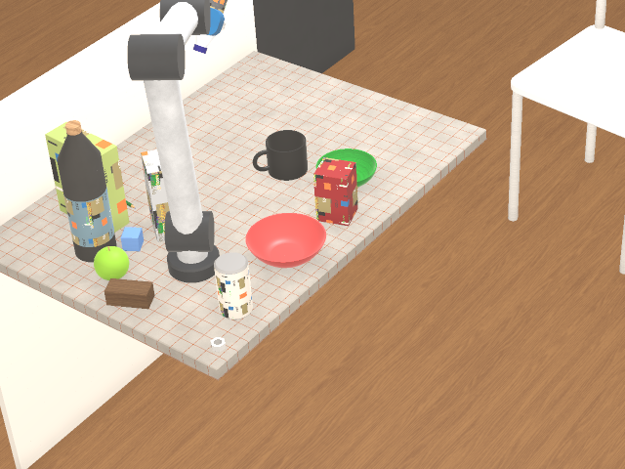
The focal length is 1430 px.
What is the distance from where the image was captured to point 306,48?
468.3cm

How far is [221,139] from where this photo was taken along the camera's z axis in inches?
129.75

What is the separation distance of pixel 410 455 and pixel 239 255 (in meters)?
0.894

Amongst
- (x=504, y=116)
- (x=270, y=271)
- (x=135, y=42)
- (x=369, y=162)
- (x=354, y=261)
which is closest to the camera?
(x=135, y=42)

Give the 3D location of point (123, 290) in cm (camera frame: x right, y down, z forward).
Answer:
(-37.3, 11.1, 281.4)

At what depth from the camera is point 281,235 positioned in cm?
297.1

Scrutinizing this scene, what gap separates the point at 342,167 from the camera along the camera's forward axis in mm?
2965

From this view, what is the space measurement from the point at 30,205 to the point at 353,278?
1.107 meters

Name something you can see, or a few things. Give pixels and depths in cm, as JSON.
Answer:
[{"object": "bottle", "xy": [85, 193], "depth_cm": 284.8}, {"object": "bowl", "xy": [285, 239], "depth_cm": 296.9}]

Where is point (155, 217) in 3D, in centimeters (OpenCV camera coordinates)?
(-32.5, -3.5, 295.6)

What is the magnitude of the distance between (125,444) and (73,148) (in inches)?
37.69

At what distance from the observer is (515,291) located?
12.651 feet

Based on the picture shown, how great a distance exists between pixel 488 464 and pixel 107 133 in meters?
1.178

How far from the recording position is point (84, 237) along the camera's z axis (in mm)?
2915

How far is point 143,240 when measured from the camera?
2993 millimetres

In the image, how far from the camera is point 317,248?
2.912 metres

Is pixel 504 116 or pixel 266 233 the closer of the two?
pixel 266 233

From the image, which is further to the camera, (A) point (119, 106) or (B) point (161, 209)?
(A) point (119, 106)
